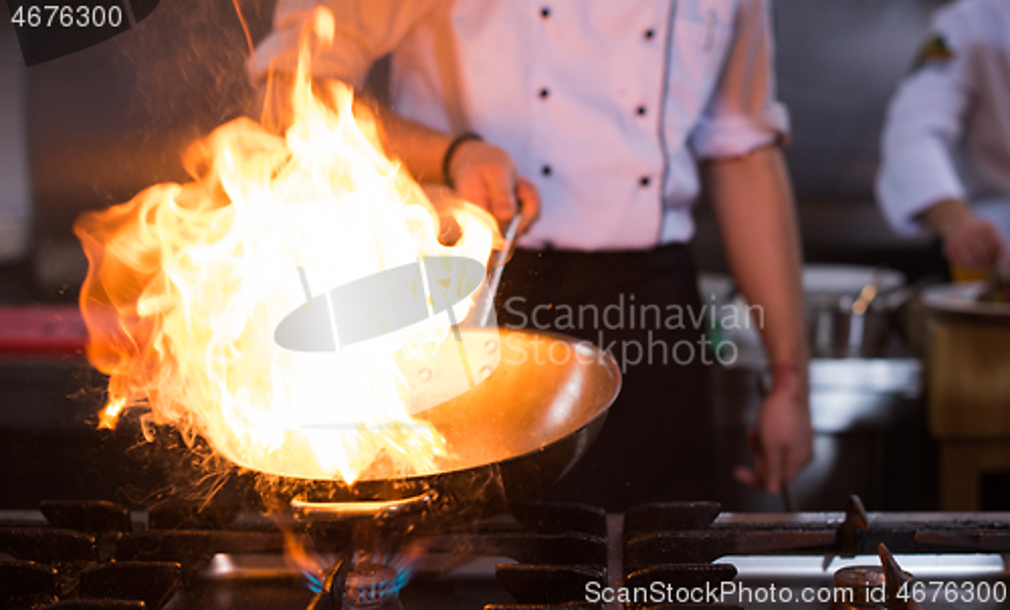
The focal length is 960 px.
(1) How far away from the viewer does the copper wok at <487, 439> sit?
Solution: 88.3 cm.
(2) In the actual world, pixel <39, 415> is how far from the copper wok at <487, 439>?
Solution: 45.2 cm.
(3) Between pixel <168, 45> and pixel <467, 89>, how much farther out is the latter?
Solution: 15.2 cm.
(4) What's the range from the camera to pixel <39, 415>?
Solution: 95.3 cm.
(5) Tell me how far into the scene pixel <689, 59> sits, measured from the camera.
Solution: 109.6 cm.
